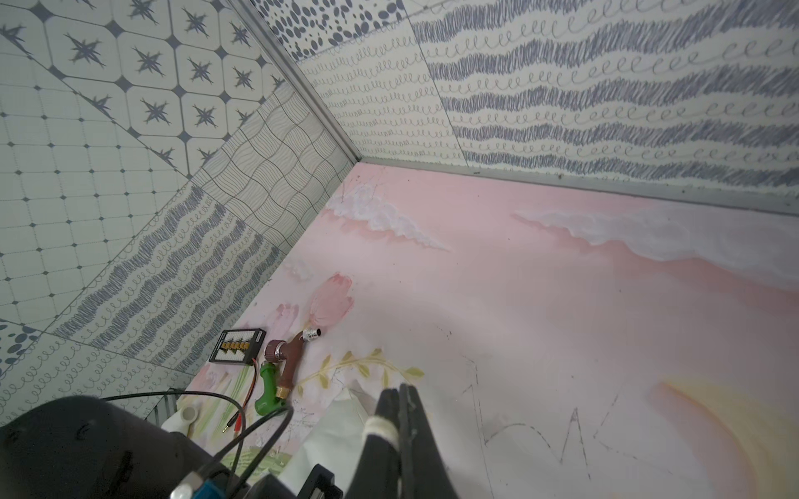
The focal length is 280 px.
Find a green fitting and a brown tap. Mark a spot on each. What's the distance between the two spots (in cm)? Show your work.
Green fitting: at (267, 402), depth ~ 46.5 cm
Brown tap: at (281, 350), depth ~ 50.8 cm
Offset across the image ~ 6.6 cm
Depth offset = 50.8 - 46.5 = 4.3 cm
Straight-line distance = sqrt(offset across the image**2 + depth offset**2) = sqrt(6.6**2 + 4.3**2) = 7.9 cm
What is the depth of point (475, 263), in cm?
43.5
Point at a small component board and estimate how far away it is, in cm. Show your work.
Location: (239, 344)
Edges: (236, 363), (238, 329)
Span in pixels = sqrt((238 - 236)**2 + (363 - 329)**2) = 34 px
True span ~ 7.2 cm
Distance = focal length * true span / span in pixels = 280 * 7.2 / 34 = 59.3 cm
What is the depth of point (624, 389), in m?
0.28
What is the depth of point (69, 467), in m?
0.11
